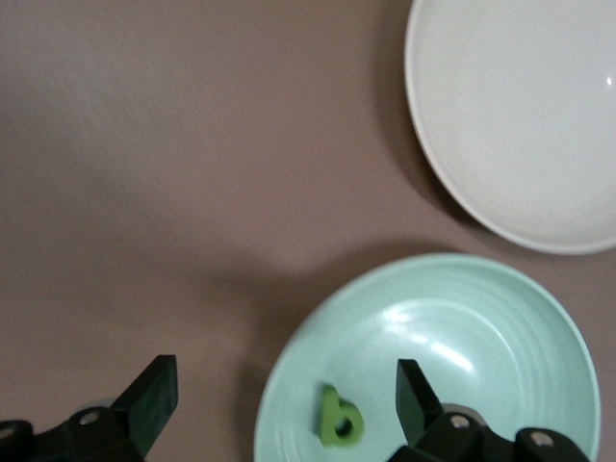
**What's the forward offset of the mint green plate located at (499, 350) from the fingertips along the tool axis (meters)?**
Around 0.062 m to go.

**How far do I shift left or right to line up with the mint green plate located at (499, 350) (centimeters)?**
Roughly 12.5 cm right for the mint green plate located at (499, 350).

